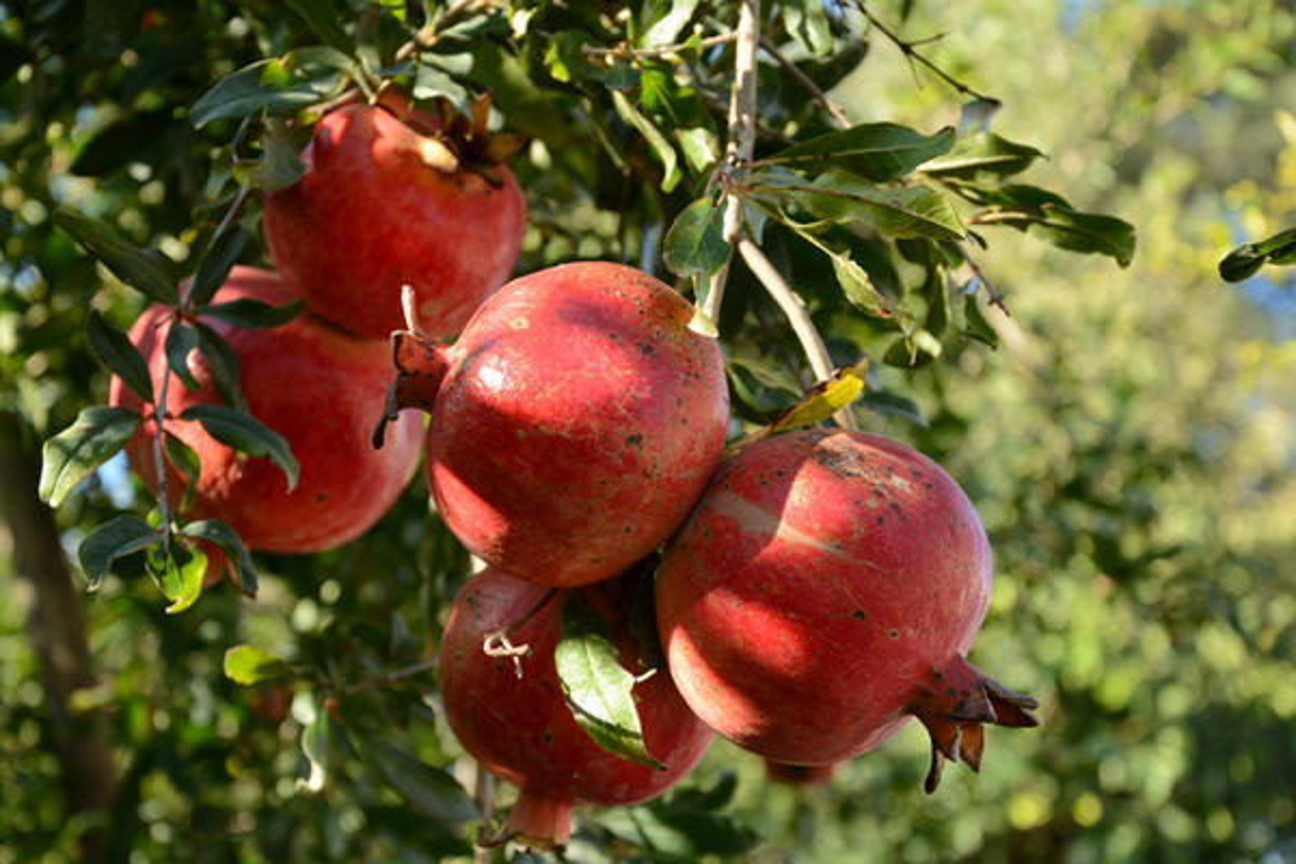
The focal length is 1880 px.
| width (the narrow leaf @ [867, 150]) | 1.6 centimeters. |
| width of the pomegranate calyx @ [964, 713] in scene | 3.2 centimeters. |
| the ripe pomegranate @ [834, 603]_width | 8.7 centimeters. |
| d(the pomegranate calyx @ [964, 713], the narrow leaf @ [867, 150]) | 16.1 centimeters. |
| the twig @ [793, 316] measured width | 0.5 centimeters. |
